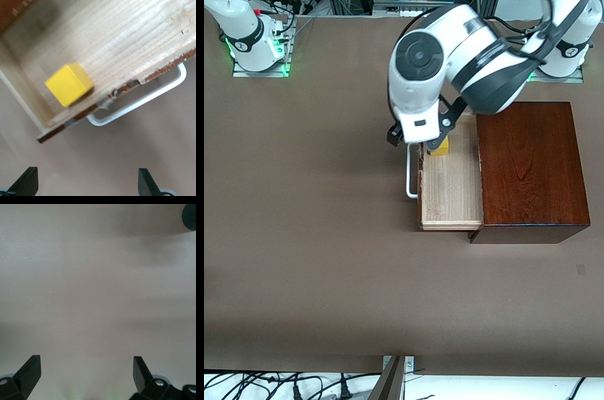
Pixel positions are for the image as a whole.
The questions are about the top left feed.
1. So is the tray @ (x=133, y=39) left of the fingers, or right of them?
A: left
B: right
B
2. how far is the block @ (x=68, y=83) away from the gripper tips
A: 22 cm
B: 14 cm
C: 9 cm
B
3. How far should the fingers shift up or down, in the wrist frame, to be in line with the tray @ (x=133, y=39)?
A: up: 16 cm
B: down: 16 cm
A
